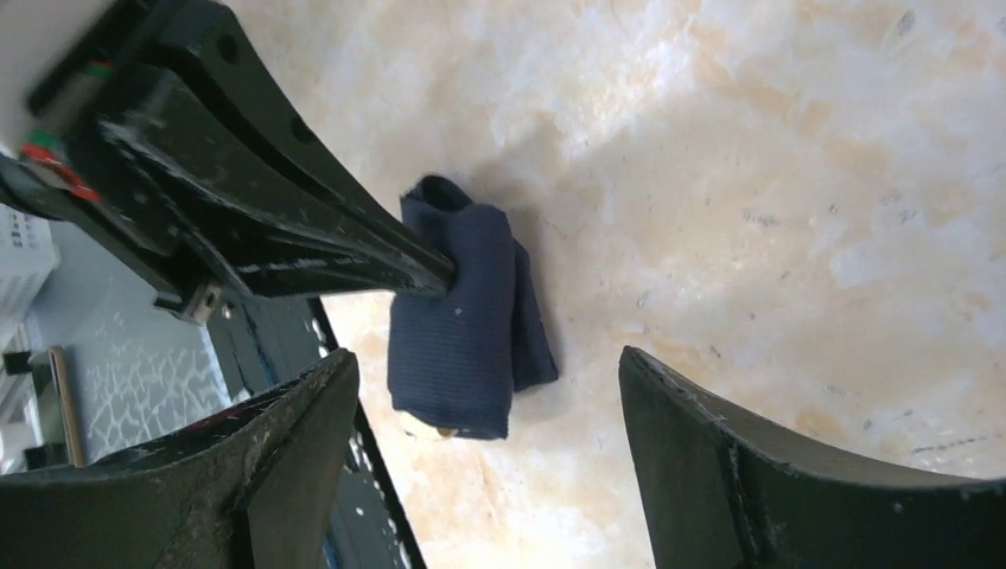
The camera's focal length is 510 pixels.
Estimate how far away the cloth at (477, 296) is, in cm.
20.4
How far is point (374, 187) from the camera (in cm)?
28.4
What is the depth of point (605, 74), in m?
0.206
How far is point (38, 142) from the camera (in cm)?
11.5
